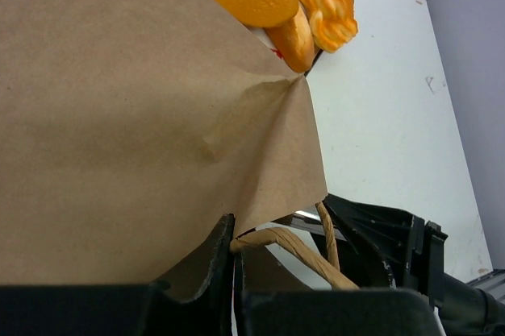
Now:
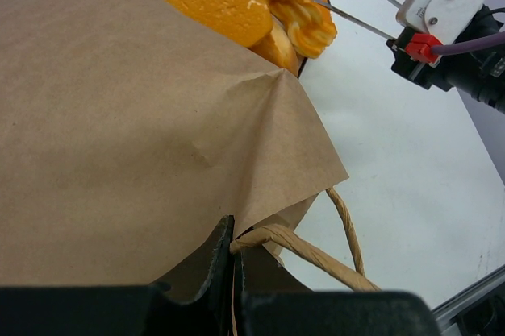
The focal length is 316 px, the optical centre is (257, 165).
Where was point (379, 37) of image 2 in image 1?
[393, 44]
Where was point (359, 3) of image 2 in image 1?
[380, 7]
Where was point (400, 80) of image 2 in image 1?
[403, 90]
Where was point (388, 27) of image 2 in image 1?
[404, 38]
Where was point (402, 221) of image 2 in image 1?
hidden
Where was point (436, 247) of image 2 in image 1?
hidden
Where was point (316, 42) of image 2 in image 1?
[335, 36]
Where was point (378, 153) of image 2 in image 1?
[372, 158]
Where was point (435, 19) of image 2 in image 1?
moved
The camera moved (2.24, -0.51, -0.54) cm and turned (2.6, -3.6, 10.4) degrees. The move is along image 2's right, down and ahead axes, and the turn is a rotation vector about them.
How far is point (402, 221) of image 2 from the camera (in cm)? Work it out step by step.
Same point in image 1: hidden, so can't triangulate
Estimated depth: about 50.3 cm
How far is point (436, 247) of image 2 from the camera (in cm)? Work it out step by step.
Same point in image 1: hidden, so can't triangulate
Estimated depth: about 51.9 cm
